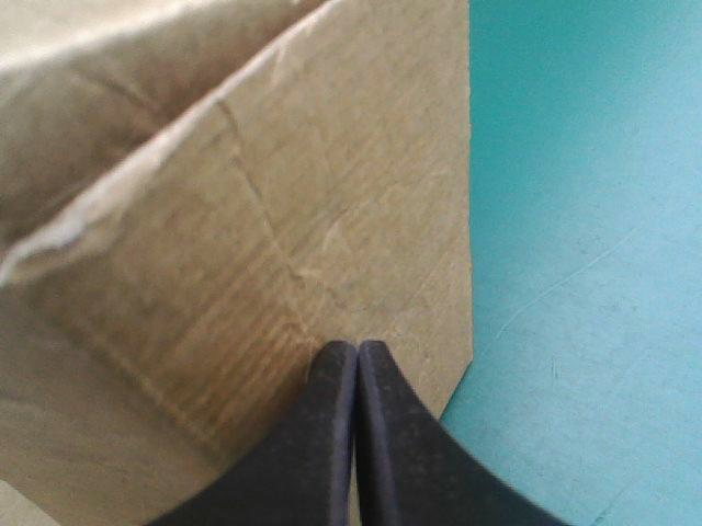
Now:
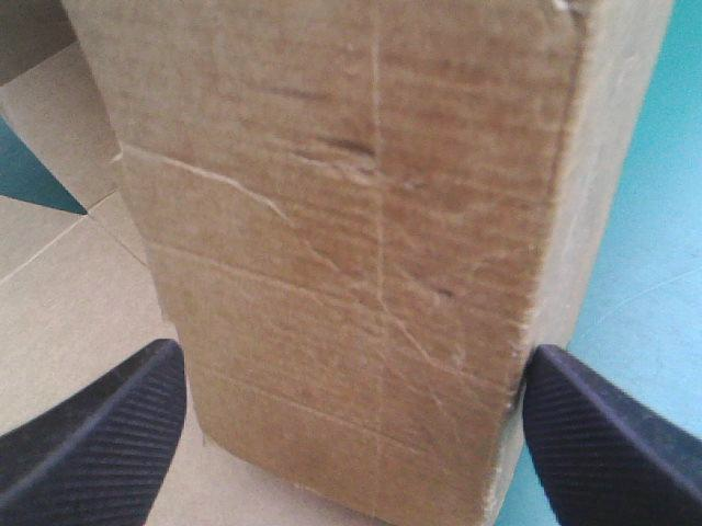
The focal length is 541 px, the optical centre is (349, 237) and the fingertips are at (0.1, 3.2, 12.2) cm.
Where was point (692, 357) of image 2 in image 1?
[586, 363]
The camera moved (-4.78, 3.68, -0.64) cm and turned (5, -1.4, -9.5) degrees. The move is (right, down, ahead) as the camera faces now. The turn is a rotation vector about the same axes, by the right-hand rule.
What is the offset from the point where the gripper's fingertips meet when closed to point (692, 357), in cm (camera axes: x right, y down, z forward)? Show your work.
In image 1: (586, 363)
Lens distortion: small
Without the rotation = (586, 363) rotated by (-5, 1.4, 9.5) degrees = (580, 456)
Disparity in x = 580 - 692 = -112 px
Pixels from centre = 580 - 349 = 231 px
Depth = (focal length × move right - pixels from centre × move ahead) / disparity = (541 × (-4.78) - 231 × (-0.64)) / (-112) = (-2585.98 - (-147.84)) / (-112) = -2438.14 / (-112) = 21.8 cm
Right of the camera = (x - centre x) × depth / focal length = (692 - 349) × 21.8 / 541 = 13.8 cm
Down from the camera = (y - centre y) × depth / focal length = (357 - 237) × 21.8 / 541 = 4.8 cm
Offset = (right, down, depth) - fingertips = (13.8, 4.8, 21.8) - (0.1, 3.2, 12.2) = (13.7, 1.6, 9.6) cm
If I closed now, would that point be between the fingertips? no
